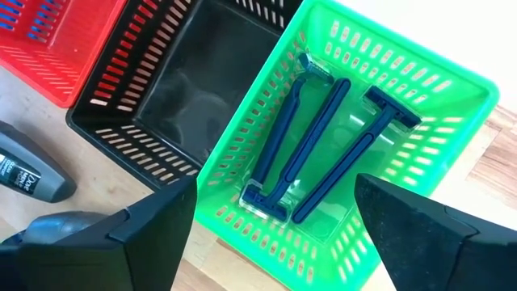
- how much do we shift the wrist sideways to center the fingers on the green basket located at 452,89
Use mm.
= right 98
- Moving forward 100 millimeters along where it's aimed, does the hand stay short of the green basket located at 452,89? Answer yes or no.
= No
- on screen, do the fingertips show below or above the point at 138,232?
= Above
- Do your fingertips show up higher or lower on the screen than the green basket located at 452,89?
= Lower
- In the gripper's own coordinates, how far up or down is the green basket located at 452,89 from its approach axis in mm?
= up 34
